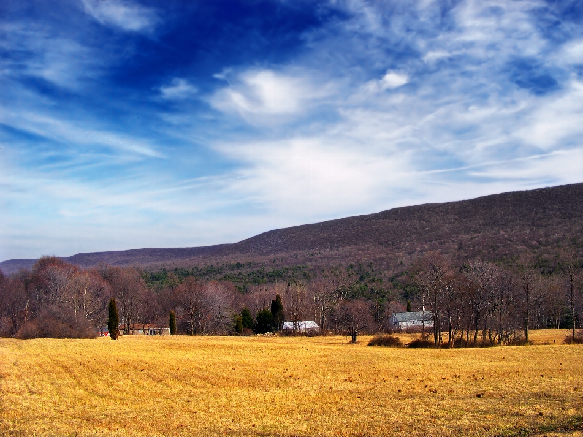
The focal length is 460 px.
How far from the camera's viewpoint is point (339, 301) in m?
67.7

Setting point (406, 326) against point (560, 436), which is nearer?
point (560, 436)

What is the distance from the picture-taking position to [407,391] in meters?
17.6

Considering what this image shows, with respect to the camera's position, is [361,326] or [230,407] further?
[361,326]

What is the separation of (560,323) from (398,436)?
80.2 m

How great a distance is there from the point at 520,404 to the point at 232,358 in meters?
20.1

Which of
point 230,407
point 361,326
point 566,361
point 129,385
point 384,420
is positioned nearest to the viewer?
point 384,420

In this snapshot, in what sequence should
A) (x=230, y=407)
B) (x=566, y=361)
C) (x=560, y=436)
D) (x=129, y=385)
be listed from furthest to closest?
1. (x=566, y=361)
2. (x=129, y=385)
3. (x=230, y=407)
4. (x=560, y=436)

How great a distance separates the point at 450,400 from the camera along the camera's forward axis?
15440 millimetres

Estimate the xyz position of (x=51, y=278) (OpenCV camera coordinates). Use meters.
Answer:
(-34.55, 8.67, 65.83)

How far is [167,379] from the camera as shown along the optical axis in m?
22.0

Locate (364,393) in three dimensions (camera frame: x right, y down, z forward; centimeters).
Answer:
(285, 683, 1782)

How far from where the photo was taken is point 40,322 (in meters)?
46.7

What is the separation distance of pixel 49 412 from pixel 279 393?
26.8 ft

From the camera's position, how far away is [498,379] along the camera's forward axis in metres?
20.0

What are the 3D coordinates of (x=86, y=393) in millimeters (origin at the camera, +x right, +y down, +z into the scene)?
(-8292, 7059, 18442)

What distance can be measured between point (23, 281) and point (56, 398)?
68.0 metres

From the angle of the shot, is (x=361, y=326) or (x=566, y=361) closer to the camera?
(x=566, y=361)

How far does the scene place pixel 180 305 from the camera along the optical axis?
76572 millimetres

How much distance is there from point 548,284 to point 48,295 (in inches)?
2743

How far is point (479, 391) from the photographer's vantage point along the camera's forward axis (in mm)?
16963

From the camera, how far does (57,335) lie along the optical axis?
46045 mm

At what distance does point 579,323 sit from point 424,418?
50256 mm
